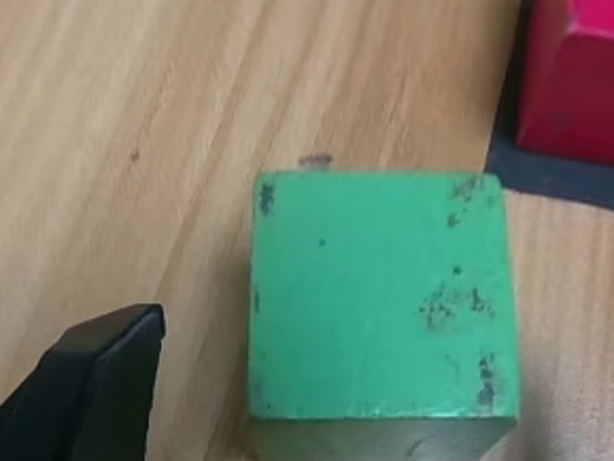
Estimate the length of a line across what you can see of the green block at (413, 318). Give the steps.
Actual size ≈ 3.8 cm
Opposite edges: (251, 318), (515, 318)
Size in the image = 515 - 251 = 264 px
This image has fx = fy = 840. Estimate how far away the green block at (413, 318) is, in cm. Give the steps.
Depth = focal length * actual size / size in the image = 840 * 3.8 / 264 = 12.1 cm
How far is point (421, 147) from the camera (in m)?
0.178
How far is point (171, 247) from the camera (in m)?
0.168
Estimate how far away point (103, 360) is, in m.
0.096
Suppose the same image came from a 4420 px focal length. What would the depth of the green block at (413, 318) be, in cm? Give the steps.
Depth = focal length * actual size / size in the image = 4420 * 3.8 / 264 = 63.6 cm
